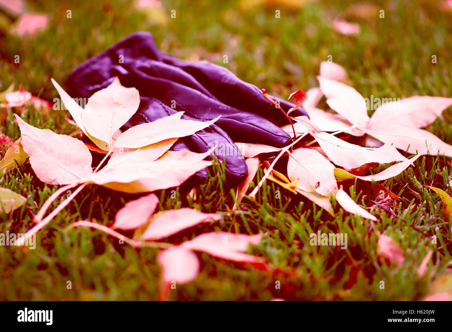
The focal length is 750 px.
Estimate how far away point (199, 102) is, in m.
0.76
